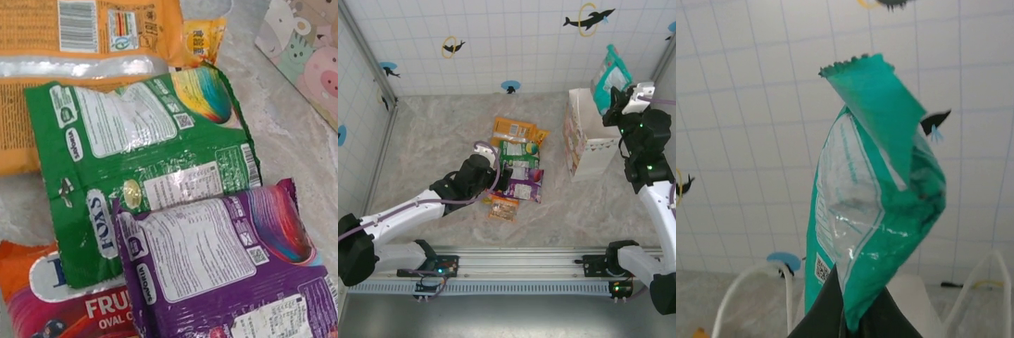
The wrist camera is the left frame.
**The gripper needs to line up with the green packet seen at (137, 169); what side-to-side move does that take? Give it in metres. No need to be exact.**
left 0.02 m

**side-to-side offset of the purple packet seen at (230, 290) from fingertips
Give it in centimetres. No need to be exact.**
right 4 cm

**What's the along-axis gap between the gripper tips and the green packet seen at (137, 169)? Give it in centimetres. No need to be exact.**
about 14 cm

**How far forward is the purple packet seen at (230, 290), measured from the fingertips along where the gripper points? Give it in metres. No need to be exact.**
about 0.08 m

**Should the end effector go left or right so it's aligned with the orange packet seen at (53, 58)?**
left

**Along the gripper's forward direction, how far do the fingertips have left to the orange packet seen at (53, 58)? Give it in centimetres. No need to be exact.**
about 21 cm

